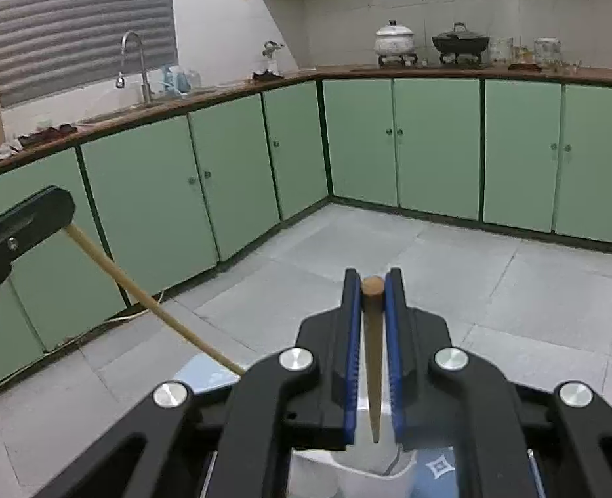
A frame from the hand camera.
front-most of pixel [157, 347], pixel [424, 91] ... pixel [157, 347]
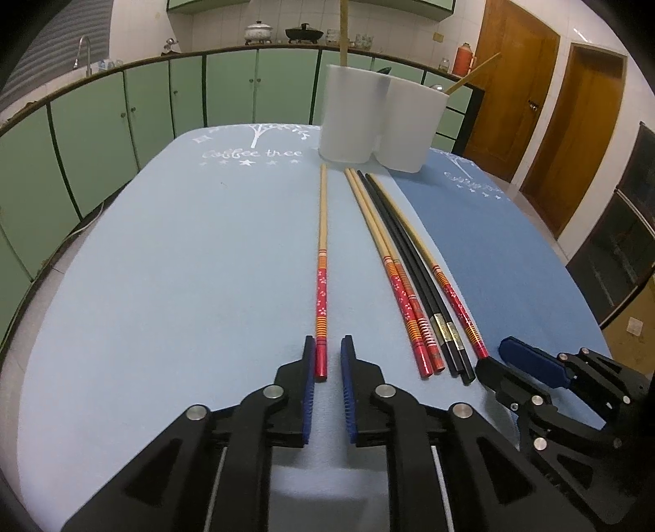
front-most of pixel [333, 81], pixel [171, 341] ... pixel [171, 341]
